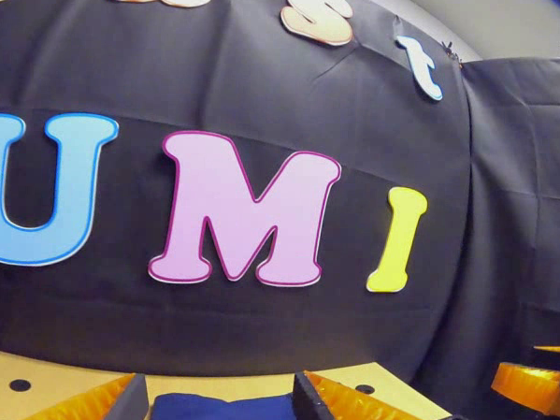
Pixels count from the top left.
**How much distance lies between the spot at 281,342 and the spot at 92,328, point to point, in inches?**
roughly 16.7 in

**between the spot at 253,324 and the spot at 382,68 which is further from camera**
the spot at 382,68

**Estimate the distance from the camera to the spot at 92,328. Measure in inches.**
roughly 18.4 in

